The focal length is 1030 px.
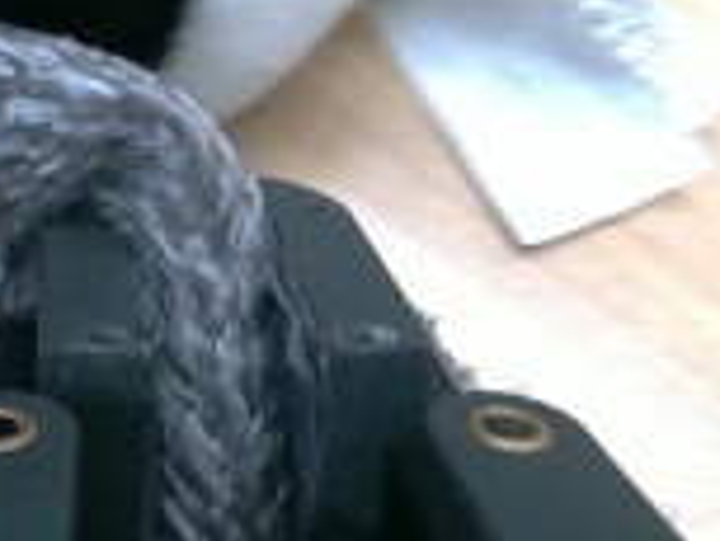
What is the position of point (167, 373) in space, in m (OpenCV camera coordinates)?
(-0.016, 0.009, 0.085)

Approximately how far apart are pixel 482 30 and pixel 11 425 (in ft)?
0.528

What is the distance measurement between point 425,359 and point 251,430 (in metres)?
0.016

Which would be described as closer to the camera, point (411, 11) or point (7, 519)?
point (7, 519)

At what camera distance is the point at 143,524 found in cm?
7.9

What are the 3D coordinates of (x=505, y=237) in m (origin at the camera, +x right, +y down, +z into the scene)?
(0.025, -0.006, 0.196)

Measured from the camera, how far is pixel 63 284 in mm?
83

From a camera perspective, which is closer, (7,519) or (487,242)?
(7,519)

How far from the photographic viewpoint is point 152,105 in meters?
0.092

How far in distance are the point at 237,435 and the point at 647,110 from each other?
5.70 inches

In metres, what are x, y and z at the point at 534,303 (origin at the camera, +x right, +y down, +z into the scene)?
(0.029, 0.005, 0.192)

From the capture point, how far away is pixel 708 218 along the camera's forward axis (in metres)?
0.201

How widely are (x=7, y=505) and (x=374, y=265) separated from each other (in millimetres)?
40

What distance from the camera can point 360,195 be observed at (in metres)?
0.197

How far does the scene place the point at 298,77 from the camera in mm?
205

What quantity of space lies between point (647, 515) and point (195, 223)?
0.042m

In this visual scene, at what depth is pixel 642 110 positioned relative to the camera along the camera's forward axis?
20.8 cm

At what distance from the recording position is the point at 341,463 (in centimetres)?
8.1

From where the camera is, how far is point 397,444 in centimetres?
8.1
